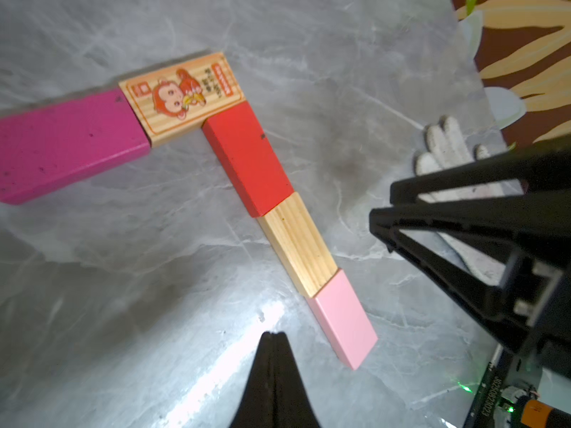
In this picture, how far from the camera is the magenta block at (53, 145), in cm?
about 9.6 centimeters
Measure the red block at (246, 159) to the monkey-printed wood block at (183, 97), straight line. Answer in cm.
about 4.5 centimeters
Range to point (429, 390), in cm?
about 23.1 centimeters
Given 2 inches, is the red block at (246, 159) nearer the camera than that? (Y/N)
N
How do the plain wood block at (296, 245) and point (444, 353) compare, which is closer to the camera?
the plain wood block at (296, 245)
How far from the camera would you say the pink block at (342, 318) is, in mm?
about 167 millimeters
